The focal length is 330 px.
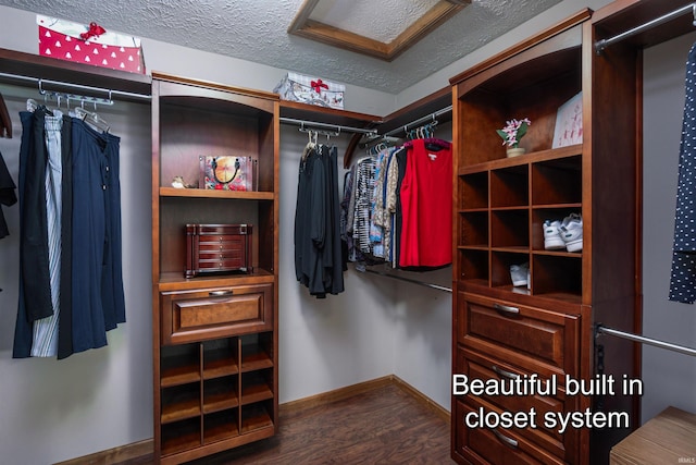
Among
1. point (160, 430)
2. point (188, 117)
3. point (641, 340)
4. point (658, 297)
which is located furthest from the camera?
point (188, 117)

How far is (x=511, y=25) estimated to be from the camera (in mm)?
1775

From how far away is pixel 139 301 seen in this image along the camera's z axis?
1911 millimetres

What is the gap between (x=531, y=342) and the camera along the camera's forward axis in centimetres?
127

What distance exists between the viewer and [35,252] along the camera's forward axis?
4.40 feet

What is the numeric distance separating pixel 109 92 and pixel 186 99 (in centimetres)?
34

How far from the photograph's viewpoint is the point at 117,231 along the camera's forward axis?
1.65 metres

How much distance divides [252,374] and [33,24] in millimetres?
2236

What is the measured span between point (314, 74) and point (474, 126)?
1.27 m

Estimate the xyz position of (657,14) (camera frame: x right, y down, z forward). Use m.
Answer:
(1.00, -0.70, 1.06)

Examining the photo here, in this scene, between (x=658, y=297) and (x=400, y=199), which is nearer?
(x=658, y=297)

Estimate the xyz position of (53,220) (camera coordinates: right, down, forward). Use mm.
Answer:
(-1254, -51, 1394)

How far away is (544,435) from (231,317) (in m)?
1.47

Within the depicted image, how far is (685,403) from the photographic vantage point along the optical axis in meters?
1.21

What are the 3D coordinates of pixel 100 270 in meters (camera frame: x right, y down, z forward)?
(-1.14, 0.17, 1.50)

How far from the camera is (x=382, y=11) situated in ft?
5.48

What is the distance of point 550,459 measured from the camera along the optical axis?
3.92ft

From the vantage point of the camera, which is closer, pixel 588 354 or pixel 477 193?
pixel 588 354

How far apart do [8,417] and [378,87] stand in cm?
300

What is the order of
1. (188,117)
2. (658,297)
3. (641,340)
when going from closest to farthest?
(641,340)
(658,297)
(188,117)

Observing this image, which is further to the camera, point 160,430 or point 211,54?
point 211,54

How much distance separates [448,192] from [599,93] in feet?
2.63

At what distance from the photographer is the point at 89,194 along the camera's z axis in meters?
1.48
